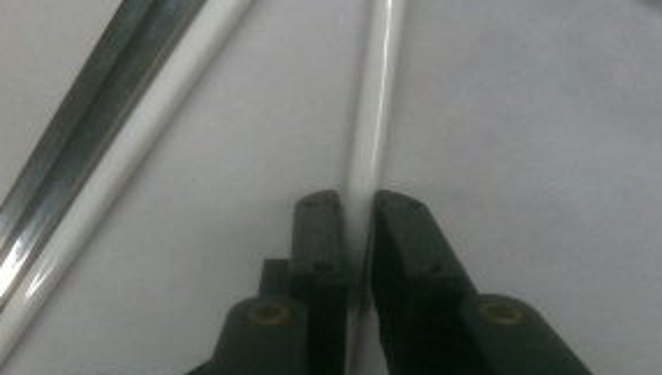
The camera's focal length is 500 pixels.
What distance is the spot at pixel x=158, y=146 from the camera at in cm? 11.0 cm
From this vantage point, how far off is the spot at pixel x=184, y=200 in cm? 11.0 cm
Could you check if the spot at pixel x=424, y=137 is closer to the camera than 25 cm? Yes
